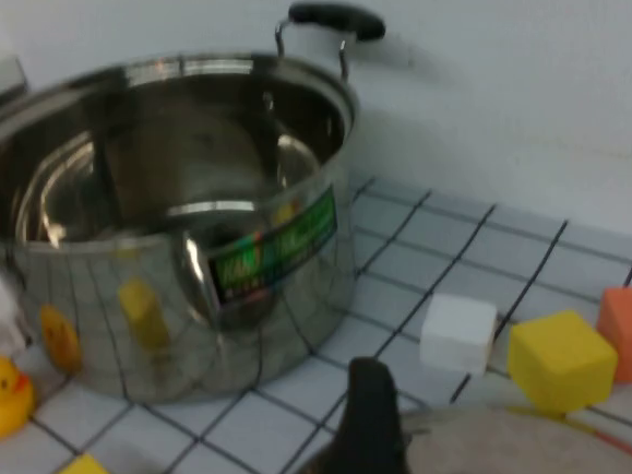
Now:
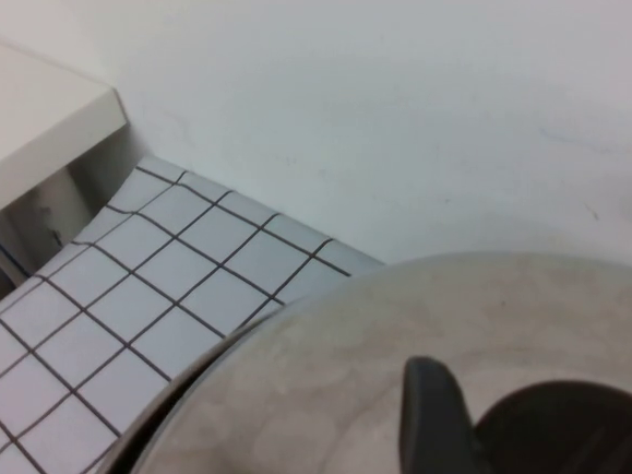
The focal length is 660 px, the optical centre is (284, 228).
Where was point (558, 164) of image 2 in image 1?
[266, 20]
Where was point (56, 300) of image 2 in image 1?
out of view
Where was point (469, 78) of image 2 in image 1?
out of view
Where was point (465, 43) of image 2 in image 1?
out of view
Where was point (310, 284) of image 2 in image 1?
hidden
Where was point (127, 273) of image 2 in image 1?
hidden
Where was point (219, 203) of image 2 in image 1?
hidden
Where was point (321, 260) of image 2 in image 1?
hidden
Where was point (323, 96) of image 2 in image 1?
[146, 8]
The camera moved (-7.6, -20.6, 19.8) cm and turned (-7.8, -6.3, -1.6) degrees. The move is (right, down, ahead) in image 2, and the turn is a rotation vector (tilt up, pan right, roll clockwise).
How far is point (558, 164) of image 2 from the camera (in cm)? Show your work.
Match in image 1: (266, 20)
Lens distortion: small
Corrected for the turn = (266, 20) rotated by (7.8, 6.3, 1.6) degrees = (347, -84)
Disparity in y = -84 − 164 = -248 px
Pixels from centre = -84 − 228 = -312 px
Depth = (focal length × move down − pixels from centre × move ahead) / disparity = (660 × (-20.6) − (-312) × 19.8) / (-248) = (-13596 − (-6177.6)) / (-248) = -7418.4 / (-248) = 29.9 cm
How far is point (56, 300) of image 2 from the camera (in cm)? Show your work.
Match in image 1: out of view, so can't triangulate
Estimated depth ≈ 46.7 cm
